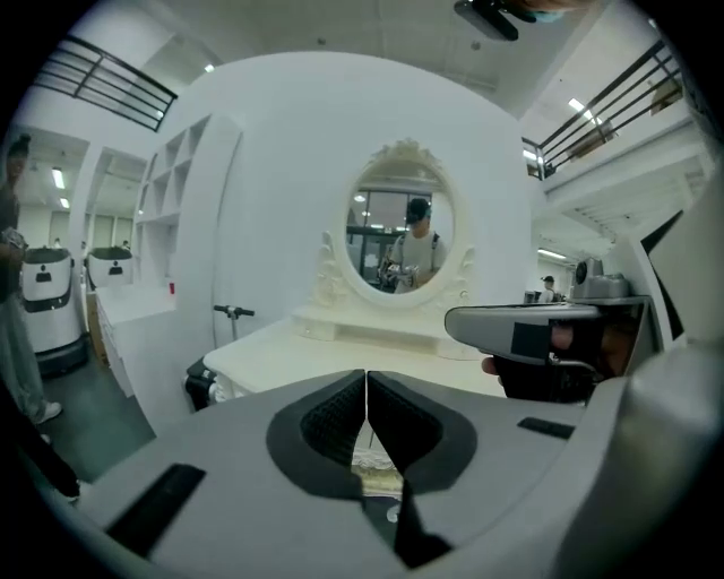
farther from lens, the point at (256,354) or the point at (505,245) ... the point at (505,245)
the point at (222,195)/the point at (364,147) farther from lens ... the point at (222,195)
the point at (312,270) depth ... 0.733 m
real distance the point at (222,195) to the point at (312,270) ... 0.789 m
